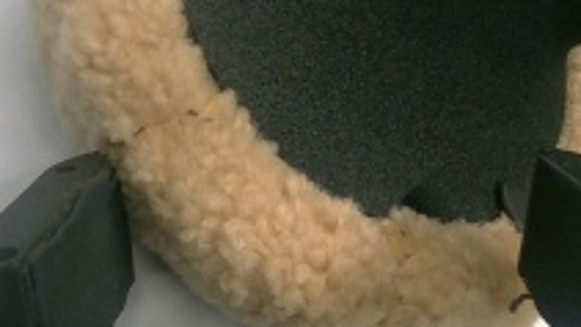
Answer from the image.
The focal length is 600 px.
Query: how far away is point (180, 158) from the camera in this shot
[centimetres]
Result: 8.7cm
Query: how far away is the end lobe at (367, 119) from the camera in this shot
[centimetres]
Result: 10.3cm
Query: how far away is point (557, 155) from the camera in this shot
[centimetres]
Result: 9.6cm
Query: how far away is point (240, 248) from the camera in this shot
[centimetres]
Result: 8.4cm
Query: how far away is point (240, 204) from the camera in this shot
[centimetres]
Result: 8.6cm
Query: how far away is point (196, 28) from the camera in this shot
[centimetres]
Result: 9.6cm
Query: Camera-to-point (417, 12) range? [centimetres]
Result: 11.5cm
